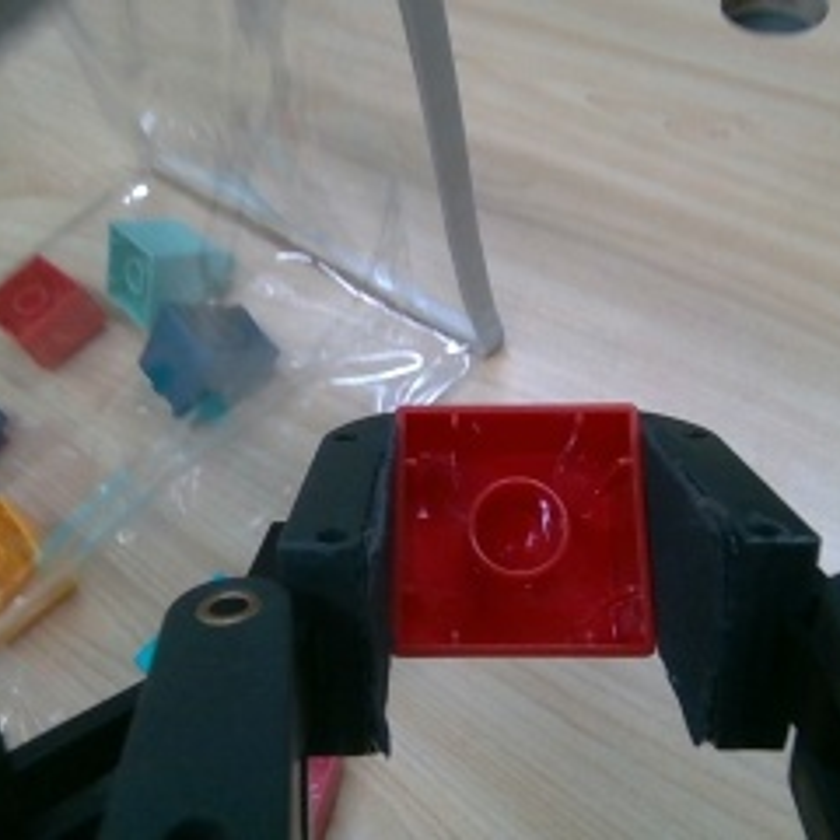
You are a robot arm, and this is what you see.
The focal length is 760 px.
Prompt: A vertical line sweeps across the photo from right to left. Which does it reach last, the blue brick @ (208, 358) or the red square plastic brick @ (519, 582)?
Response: The blue brick.

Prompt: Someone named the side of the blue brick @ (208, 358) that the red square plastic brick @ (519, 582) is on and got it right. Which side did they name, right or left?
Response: Right.

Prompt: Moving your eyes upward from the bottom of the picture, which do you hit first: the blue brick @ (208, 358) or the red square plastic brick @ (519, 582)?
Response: The red square plastic brick.

